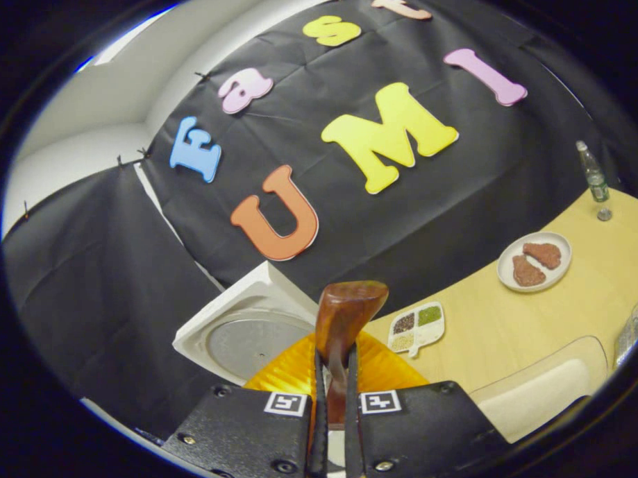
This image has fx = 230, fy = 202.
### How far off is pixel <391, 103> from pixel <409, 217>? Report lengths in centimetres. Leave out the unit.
41.6

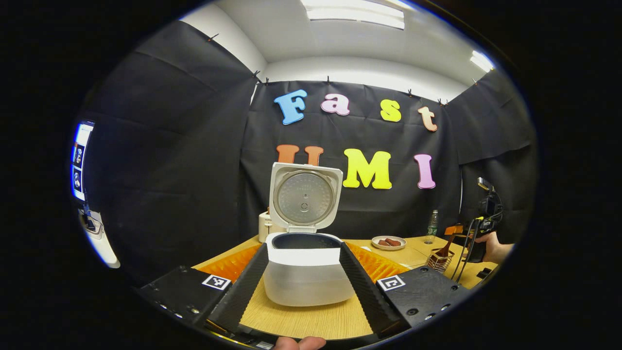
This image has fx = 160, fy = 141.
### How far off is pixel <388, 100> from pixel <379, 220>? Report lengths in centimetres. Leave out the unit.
101.2

